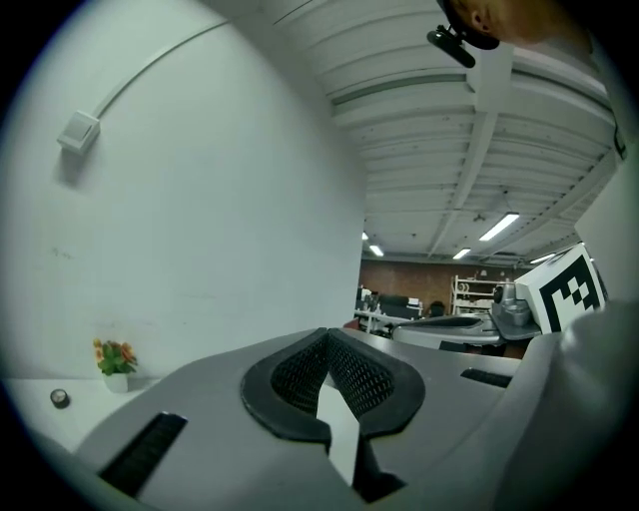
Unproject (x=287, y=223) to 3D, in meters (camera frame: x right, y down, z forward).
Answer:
(-0.166, -0.155, 0.679)

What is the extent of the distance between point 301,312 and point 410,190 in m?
2.265

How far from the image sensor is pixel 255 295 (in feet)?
1.801

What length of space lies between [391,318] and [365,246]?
232.9cm

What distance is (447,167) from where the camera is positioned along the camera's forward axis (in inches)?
53.34

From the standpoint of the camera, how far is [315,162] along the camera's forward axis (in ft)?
2.717

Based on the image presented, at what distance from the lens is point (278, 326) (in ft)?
2.137

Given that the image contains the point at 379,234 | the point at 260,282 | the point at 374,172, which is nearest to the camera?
the point at 260,282

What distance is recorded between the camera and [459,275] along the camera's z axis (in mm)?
4221

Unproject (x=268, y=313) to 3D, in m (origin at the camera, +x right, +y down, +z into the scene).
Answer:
(-0.234, 0.243, 0.603)

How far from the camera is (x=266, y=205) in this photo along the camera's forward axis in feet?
1.873

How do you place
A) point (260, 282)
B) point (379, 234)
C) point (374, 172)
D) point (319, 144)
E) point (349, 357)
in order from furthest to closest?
point (379, 234)
point (374, 172)
point (319, 144)
point (260, 282)
point (349, 357)

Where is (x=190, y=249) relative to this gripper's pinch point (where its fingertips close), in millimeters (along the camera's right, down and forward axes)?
(-385, -75, 241)

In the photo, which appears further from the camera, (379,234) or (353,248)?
(379,234)

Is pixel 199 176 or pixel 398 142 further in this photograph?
pixel 398 142

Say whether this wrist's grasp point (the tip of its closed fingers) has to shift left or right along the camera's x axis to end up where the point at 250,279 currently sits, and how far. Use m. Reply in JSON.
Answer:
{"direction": "left", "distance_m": 0.279}

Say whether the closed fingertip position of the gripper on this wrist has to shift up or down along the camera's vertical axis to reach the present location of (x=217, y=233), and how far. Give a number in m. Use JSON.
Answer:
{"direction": "up", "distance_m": 0.128}

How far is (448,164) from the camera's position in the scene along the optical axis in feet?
4.283

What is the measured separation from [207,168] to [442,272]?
6.166m

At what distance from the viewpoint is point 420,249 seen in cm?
463.0

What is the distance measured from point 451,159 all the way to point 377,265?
432.2 centimetres

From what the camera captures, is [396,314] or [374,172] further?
[396,314]

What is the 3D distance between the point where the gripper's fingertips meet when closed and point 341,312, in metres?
1.264

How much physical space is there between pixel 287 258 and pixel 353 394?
0.653 meters

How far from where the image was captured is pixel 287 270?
696mm

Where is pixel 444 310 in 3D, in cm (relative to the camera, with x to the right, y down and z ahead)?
(422.6, 188.8, 430.4)

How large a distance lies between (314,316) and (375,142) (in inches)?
68.48
